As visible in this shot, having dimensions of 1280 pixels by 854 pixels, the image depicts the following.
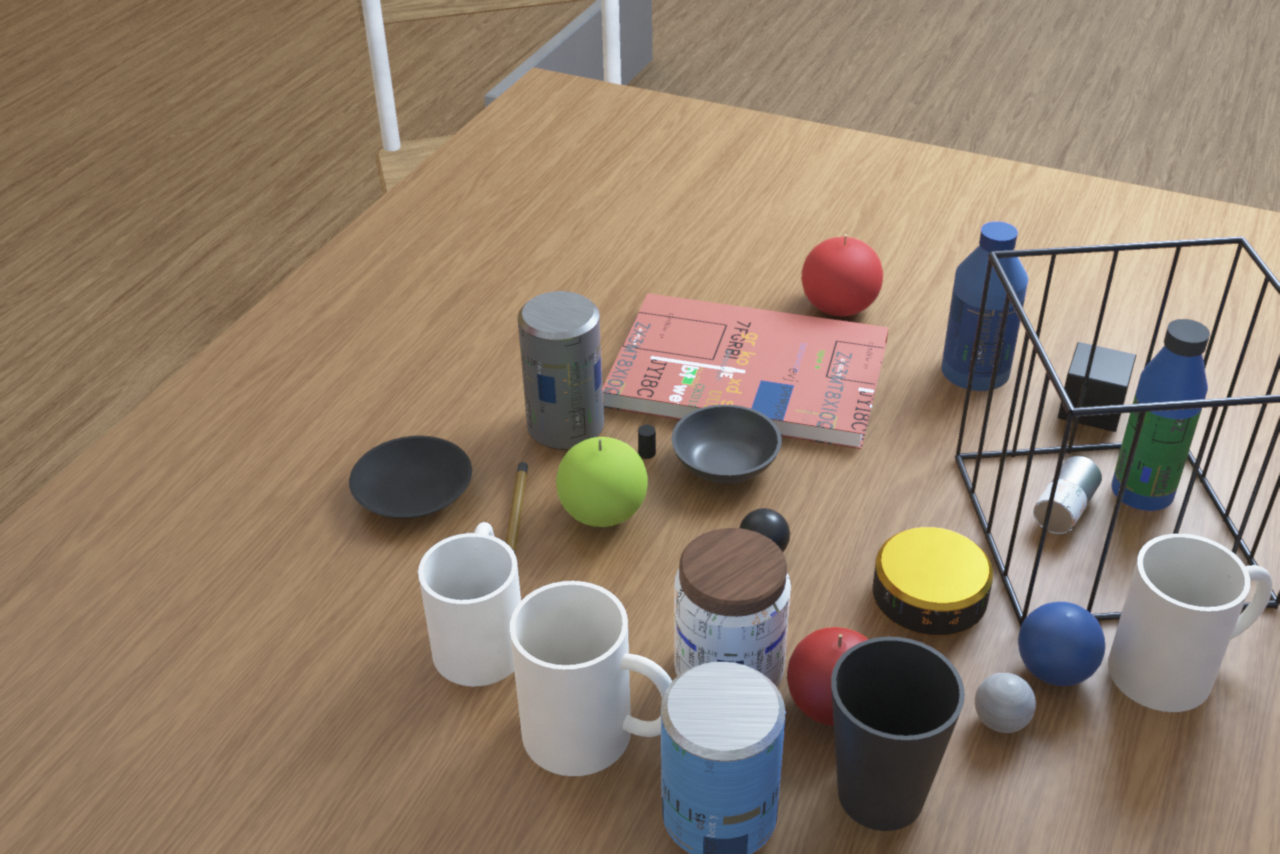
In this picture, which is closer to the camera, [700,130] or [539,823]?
[539,823]

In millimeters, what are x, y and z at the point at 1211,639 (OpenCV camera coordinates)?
(373, 139, 912)

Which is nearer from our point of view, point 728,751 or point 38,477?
point 728,751

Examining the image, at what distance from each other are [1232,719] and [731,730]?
37.6cm

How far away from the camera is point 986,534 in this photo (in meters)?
1.086

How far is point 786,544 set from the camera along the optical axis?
1061 mm

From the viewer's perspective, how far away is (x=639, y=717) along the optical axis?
0.962 metres

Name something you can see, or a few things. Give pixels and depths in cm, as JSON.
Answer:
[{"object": "cap", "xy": [647, 441], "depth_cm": 115.8}, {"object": "ball", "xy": [1005, 702], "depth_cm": 92.2}]

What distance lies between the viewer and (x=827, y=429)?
1173mm

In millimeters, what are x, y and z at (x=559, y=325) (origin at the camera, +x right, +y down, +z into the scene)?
(-64, -81, 1110)

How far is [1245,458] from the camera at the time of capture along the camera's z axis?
105.8cm

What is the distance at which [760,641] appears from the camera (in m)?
0.923

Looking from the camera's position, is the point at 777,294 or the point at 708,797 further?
the point at 777,294

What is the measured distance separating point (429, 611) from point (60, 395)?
1.874 m

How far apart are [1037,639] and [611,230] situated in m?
0.677

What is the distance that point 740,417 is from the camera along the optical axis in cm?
117.8

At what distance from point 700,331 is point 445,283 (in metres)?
0.272

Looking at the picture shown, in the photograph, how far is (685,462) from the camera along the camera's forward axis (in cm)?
112.3
